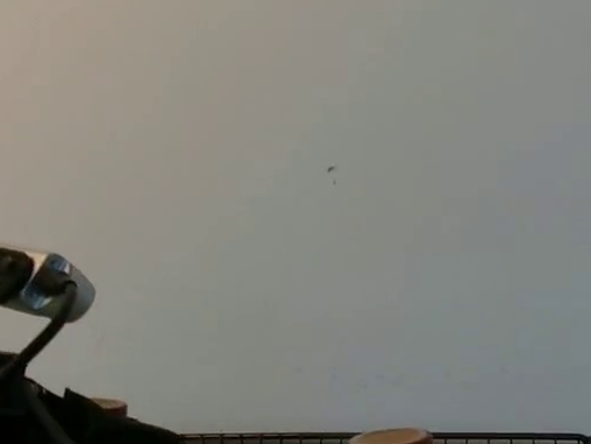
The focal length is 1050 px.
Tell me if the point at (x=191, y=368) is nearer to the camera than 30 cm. no
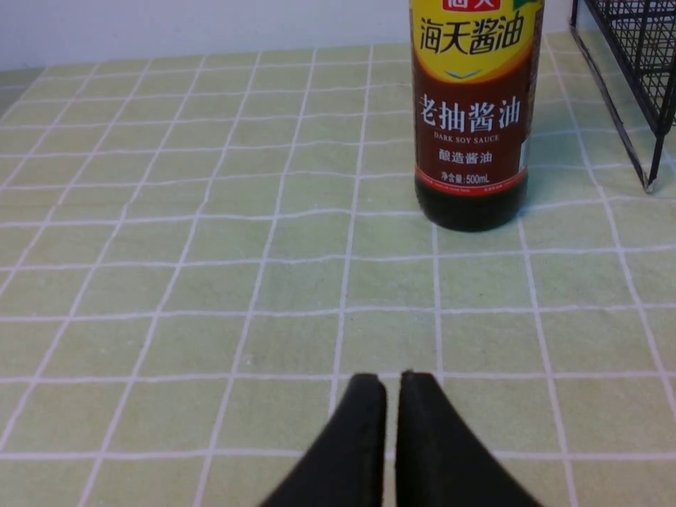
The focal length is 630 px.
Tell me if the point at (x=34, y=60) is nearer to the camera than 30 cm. no
